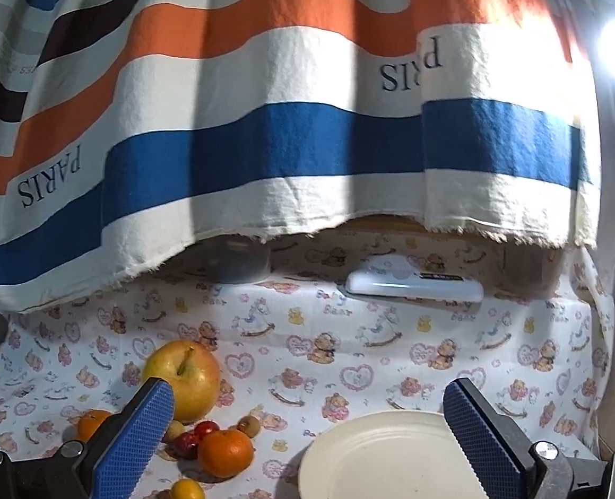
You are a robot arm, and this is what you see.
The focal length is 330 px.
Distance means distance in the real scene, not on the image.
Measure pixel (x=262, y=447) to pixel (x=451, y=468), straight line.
18.4 cm
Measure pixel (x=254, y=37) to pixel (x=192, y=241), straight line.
20.1 cm
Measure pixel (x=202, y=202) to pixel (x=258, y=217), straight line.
7.0 cm
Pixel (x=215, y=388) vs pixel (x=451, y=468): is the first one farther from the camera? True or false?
true
